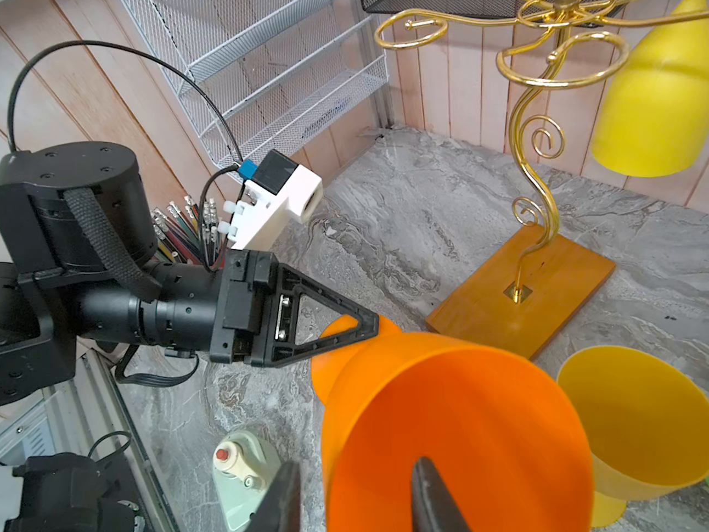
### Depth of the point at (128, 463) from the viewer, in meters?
0.473

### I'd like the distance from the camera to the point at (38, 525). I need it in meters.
0.295

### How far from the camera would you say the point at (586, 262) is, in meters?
0.468

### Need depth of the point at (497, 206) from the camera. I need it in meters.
0.595

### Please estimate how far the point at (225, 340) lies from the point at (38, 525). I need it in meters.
0.249

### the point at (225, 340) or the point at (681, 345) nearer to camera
point at (225, 340)

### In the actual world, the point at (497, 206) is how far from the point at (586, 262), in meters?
0.166

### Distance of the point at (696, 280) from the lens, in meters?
0.438

